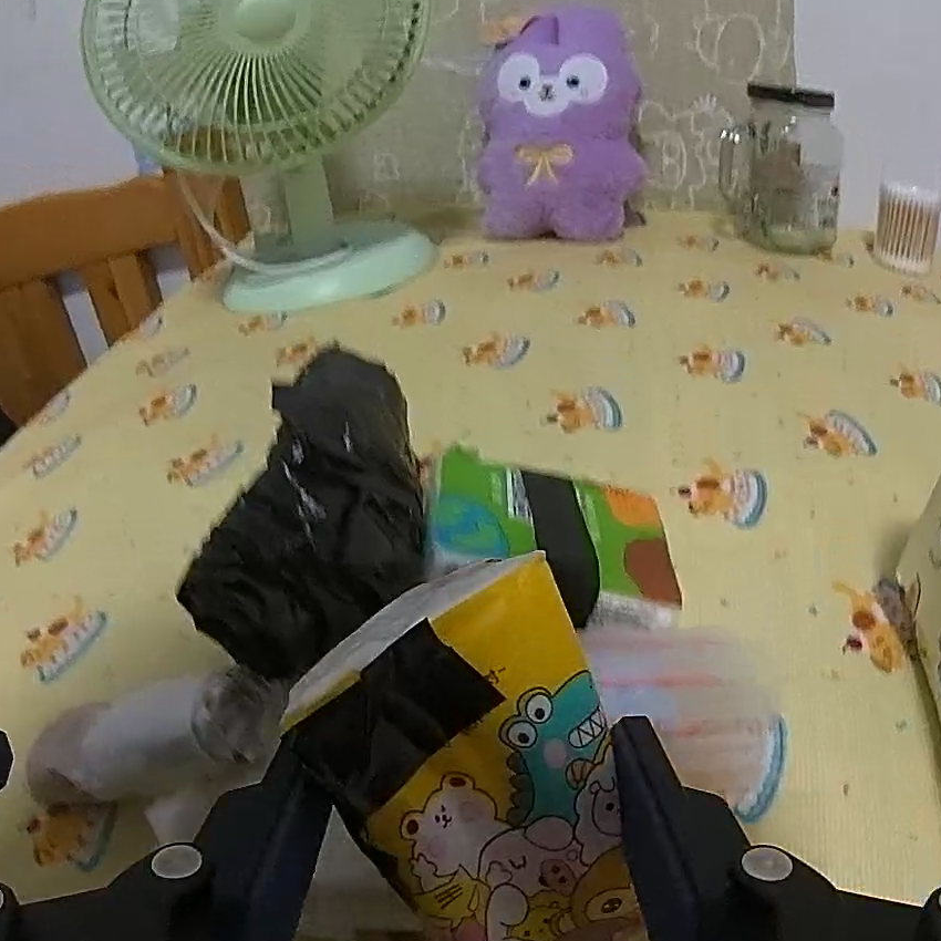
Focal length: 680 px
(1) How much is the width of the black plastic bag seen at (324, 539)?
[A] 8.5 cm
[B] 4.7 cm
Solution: B
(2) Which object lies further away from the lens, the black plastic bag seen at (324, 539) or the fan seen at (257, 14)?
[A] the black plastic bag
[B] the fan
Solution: B
